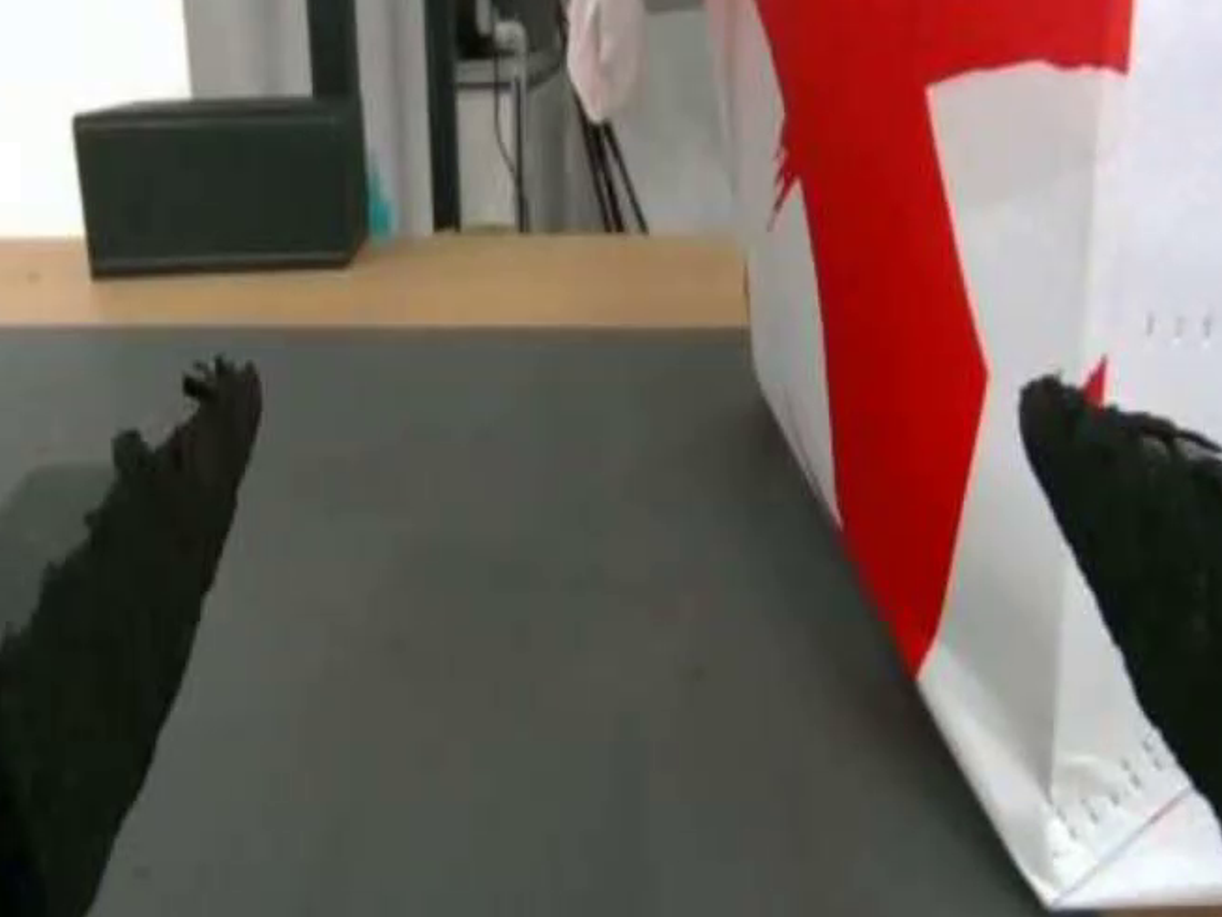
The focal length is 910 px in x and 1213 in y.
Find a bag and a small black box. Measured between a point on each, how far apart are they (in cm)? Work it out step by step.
Bag: at (1086, 0), depth ≈ 16.8 cm
Small black box: at (225, 184), depth ≈ 71.0 cm
Gap across the image ≈ 36.6 cm
Depth gap = 71.0 − 16.8 = 54.2 cm
Total distance = √(gap across the image² + depth gap²) = √(36.6² + 54.2²) = 65.4 cm
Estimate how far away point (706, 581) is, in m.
0.346
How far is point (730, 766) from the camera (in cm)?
26.9
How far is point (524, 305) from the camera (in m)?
0.621
